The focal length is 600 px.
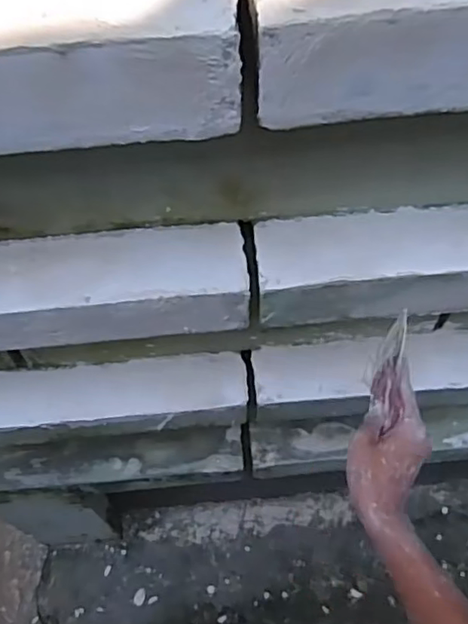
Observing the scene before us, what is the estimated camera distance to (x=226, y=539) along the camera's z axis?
147.4 centimetres

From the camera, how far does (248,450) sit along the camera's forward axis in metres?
1.10

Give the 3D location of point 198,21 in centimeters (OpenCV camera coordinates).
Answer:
(-2.2, -17.0, 39.4)

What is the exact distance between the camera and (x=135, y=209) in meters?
0.64

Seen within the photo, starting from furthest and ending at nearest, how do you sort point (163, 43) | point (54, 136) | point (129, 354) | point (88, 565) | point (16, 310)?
1. point (88, 565)
2. point (129, 354)
3. point (16, 310)
4. point (54, 136)
5. point (163, 43)

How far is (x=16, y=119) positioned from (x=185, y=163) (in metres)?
0.21

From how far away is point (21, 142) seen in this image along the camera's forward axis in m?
0.43

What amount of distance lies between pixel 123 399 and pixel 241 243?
331 mm

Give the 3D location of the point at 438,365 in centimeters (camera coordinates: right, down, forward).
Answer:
(29.7, 8.2, 87.4)

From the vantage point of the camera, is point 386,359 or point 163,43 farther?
point 386,359

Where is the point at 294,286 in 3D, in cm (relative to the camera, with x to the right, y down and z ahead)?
(6.2, -2.2, 63.4)

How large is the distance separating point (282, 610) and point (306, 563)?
131 mm

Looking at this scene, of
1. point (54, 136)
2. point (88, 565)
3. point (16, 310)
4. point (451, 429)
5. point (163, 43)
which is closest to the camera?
point (163, 43)

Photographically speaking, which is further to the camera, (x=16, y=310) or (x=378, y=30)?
(x=16, y=310)

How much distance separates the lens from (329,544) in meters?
1.46

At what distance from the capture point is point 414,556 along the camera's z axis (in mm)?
500

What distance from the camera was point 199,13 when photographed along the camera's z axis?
398 mm

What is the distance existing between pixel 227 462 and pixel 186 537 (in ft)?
1.61

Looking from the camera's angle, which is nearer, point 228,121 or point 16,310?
point 228,121

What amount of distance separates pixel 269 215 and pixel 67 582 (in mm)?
1195

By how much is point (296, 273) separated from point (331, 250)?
0.159 ft

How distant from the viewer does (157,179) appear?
616mm

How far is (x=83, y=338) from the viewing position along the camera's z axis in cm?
66.9
